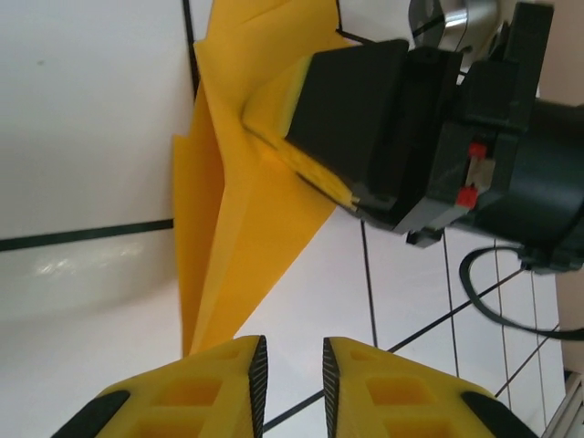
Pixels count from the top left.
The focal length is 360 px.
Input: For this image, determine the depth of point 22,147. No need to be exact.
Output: 11 cm from the camera.
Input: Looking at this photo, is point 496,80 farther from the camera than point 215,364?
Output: yes
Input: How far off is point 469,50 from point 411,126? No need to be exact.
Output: roughly 7 cm
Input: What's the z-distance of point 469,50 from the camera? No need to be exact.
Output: The camera is 17 cm from point 469,50.
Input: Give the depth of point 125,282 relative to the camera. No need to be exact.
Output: I'd estimate 13 cm.
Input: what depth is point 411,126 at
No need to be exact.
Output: Approximately 13 cm.
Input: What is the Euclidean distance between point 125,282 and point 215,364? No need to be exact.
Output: Roughly 7 cm in a straight line.
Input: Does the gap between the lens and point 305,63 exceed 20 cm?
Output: no
